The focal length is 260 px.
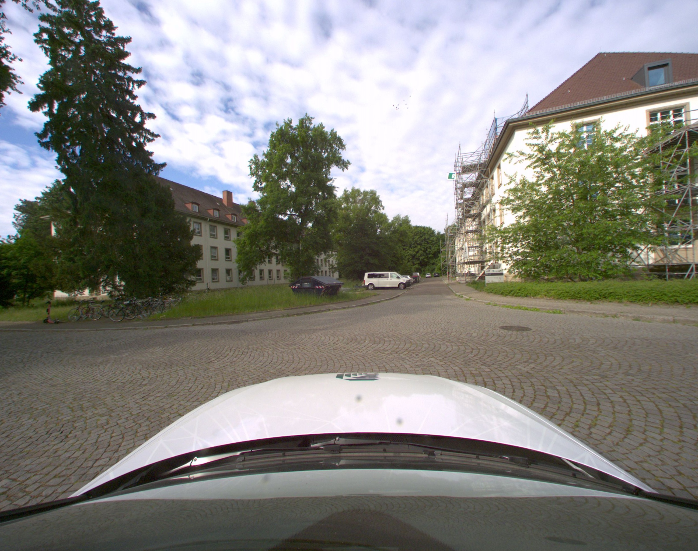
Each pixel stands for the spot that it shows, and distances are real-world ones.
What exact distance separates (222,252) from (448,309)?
138 ft

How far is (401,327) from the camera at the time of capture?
7.36m

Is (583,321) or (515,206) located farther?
(515,206)

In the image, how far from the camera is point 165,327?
10.8 metres

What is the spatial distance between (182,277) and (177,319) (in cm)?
1702

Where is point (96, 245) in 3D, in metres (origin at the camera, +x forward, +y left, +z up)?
(19.11, 18.86, 2.05)

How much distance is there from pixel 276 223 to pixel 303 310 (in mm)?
20723

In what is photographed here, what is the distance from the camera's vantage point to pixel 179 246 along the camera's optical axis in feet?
80.1

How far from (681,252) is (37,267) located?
143ft

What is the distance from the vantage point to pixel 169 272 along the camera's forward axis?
23.4 metres

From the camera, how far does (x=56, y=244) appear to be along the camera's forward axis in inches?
730

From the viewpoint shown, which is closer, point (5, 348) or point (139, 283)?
point (5, 348)

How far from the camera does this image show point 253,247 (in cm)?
3255

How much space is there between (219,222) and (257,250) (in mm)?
15117

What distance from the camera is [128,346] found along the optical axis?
6763 millimetres

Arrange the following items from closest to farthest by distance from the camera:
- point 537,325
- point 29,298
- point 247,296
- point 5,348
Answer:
point 537,325, point 5,348, point 247,296, point 29,298

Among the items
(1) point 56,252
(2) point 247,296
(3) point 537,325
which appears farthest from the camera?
(1) point 56,252

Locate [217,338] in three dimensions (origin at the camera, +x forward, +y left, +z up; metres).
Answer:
(7.12, 3.72, -1.73)

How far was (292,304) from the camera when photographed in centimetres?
1453

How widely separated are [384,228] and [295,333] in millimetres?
49073

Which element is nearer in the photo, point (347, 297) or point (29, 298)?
point (347, 297)

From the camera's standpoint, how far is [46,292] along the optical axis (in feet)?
81.3

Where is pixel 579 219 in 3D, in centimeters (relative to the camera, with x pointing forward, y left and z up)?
(1275, -1100, 262)
